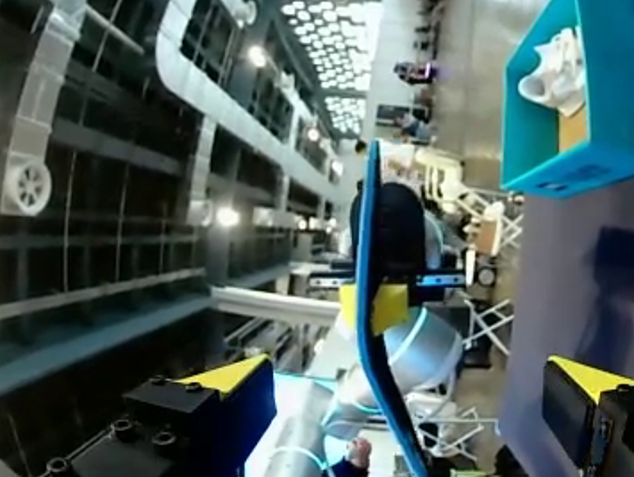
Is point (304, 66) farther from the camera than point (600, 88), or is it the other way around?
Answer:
As for point (304, 66) and point (600, 88), the farther away is point (304, 66).
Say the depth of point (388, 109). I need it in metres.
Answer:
The distance from the camera to point (388, 109) is 6.88 meters.
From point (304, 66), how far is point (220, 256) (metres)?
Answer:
The straight-line distance between point (304, 66) and point (220, 256) is 4.27 meters.
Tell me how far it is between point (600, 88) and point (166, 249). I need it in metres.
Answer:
Point (600, 88) and point (166, 249) are 6.64 meters apart.
